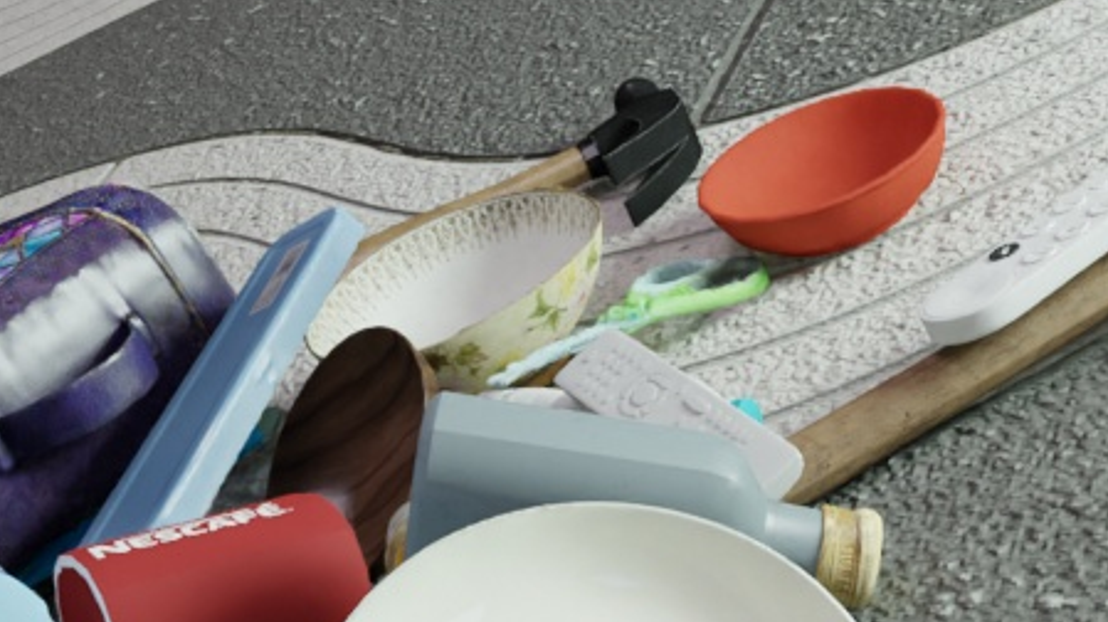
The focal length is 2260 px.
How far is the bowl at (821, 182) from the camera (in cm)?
105.5
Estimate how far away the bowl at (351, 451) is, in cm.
95.0
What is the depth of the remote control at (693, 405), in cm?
86.1
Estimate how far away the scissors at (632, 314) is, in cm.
99.4
